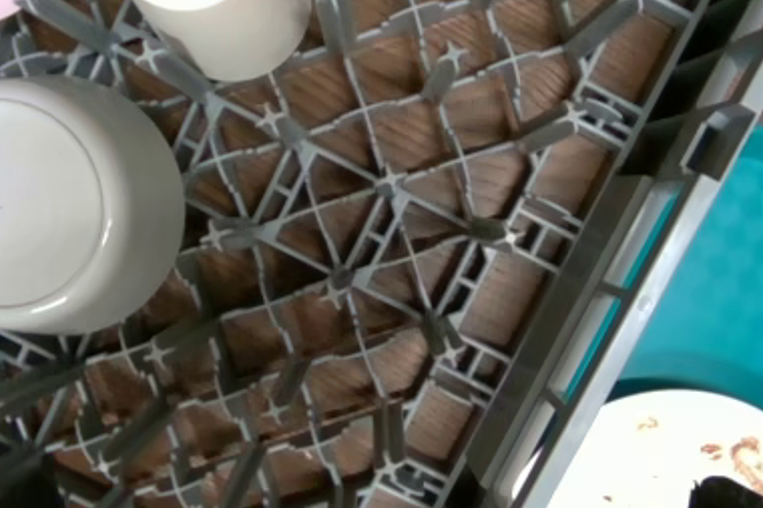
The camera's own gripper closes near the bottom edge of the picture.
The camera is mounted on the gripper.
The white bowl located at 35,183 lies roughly 214 millimetres from the fingertips.
